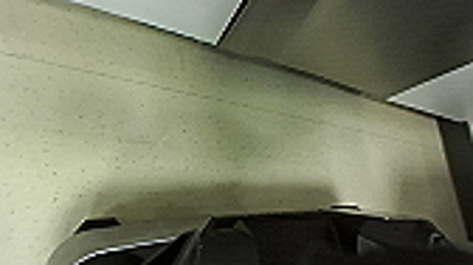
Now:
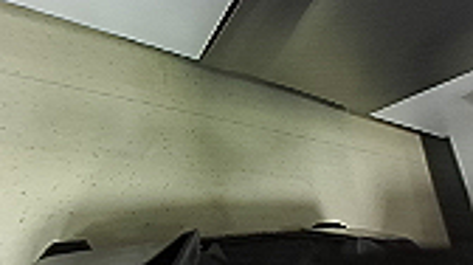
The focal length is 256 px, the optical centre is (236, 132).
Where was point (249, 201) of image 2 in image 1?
[266, 184]
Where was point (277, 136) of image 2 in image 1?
[293, 121]
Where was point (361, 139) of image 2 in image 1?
[377, 124]
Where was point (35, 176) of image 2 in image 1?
[65, 158]
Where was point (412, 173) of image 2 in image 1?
[428, 158]
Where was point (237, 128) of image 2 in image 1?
[254, 113]
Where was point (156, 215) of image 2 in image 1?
[178, 196]
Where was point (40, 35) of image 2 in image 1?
[63, 22]
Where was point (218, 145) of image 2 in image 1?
[235, 129]
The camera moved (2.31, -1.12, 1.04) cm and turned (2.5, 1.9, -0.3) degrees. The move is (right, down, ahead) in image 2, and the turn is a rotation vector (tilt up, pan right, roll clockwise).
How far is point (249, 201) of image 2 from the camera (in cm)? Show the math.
In image 1: (266, 184)
Lens distortion: small
Corrected for the turn = (266, 184) rotated by (-2.5, -1.9, 0.3) degrees = (257, 196)
Disparity in x = 257 − 249 = 8 px, too small to triangulate
Depth by eye ≈ 67.8 cm
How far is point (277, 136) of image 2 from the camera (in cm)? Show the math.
In image 1: (293, 121)
Lens distortion: small
Corrected for the turn = (293, 121) rotated by (-2.5, -1.9, 0.3) degrees = (284, 132)
Disparity in x = 284 − 277 = 7 px, too small to triangulate
Depth by eye ≈ 79.3 cm
